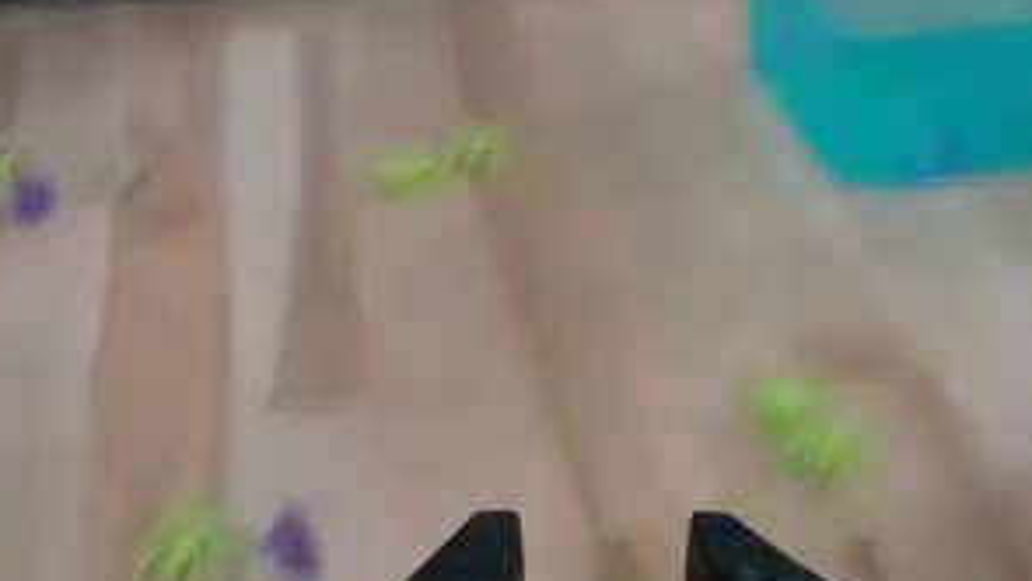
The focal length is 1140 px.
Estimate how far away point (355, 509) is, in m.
0.323
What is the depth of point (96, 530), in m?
0.317
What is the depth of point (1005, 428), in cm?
34.4
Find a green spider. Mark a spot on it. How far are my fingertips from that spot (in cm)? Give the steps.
Where the fingertips would meet: pixel (628, 580), depth: about 10.9 cm
Green spider: pixel (187, 561), depth: about 31.0 cm
Forward = object depth - fingertip depth = 31.0 - 10.9 = 20.1 cm
Right of the fingertips: about -10.1 cm
Down from the fingertips: about 2.9 cm
Total distance = sqrt(forward^2 + right^2 + down^2) = sqrt(20.1^2 + (-10.1)^2 + 2.9^2) = 22.7 cm
